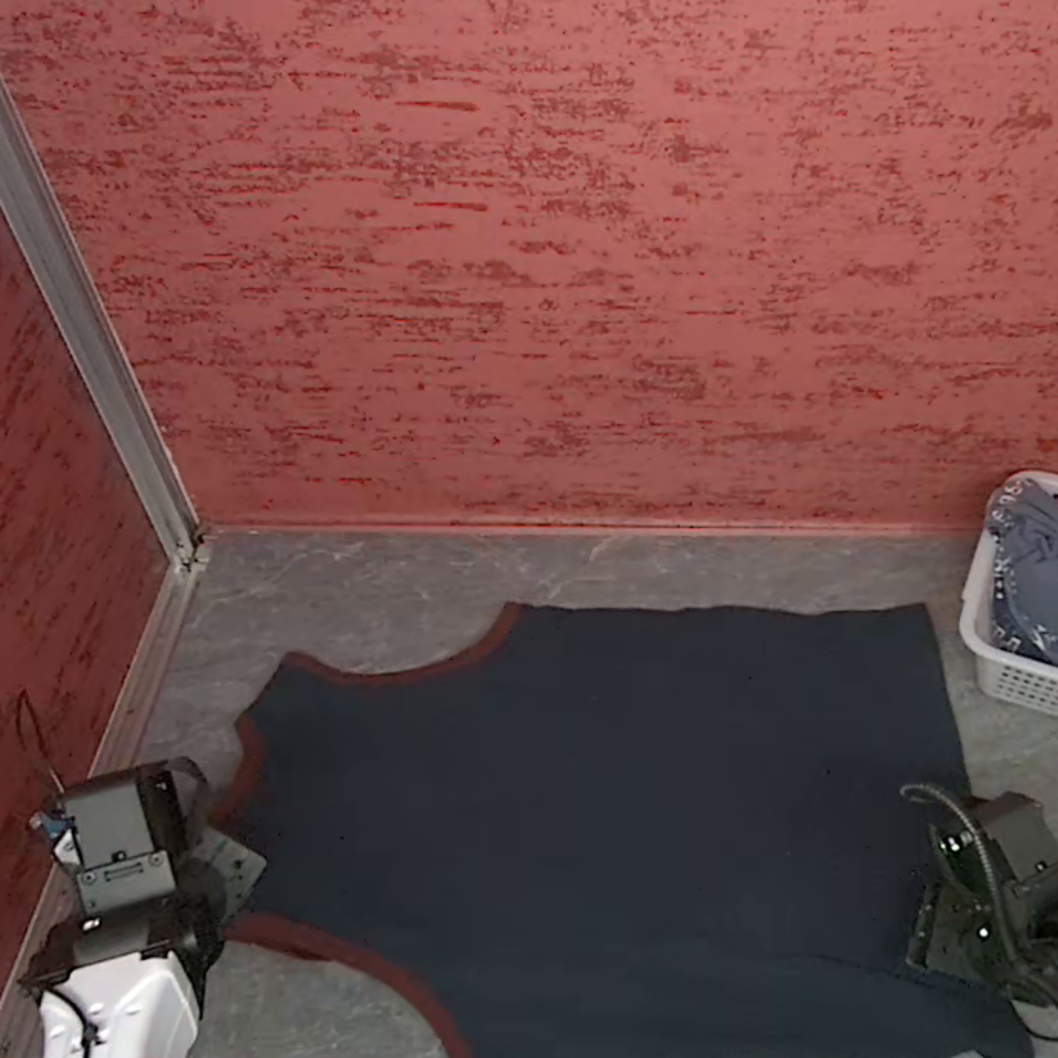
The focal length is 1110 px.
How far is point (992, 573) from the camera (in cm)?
109.0
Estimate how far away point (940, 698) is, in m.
1.098
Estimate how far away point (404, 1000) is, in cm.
88.7
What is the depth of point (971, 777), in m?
1.041
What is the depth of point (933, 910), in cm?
82.6
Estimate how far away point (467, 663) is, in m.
1.112
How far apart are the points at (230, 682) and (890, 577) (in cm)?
69.7
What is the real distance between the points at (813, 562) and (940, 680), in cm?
20.6
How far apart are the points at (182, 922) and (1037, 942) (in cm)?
49.6
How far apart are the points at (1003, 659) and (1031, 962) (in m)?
0.411
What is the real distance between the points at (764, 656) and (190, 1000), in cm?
68.0
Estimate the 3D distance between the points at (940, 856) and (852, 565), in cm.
52.1
